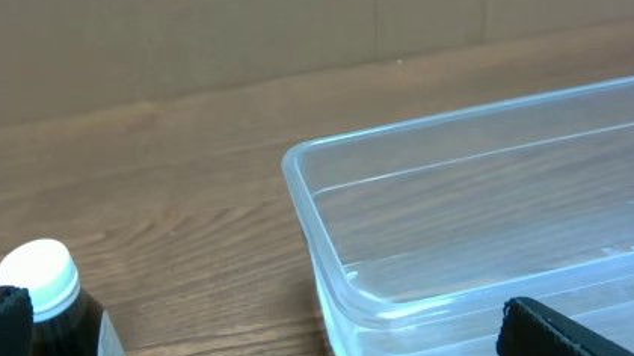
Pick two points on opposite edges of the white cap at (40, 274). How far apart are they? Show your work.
True size ~ 3.5 cm
Endpoints: (15, 249), (70, 305)
Apparent size = sqrt((70 - 15)**2 + (305 - 249)**2) = 78 px
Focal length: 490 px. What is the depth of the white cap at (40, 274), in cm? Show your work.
Depth = focal length * true size / apparent size = 490 * 3.5 / 78 = 22.0 cm
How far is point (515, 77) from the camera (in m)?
0.549
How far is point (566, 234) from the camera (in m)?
0.335
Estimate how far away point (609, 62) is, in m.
0.553
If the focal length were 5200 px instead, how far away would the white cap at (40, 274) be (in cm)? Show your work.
Depth = focal length * true size / apparent size = 5200 * 3.5 / 78 = 233.3 cm
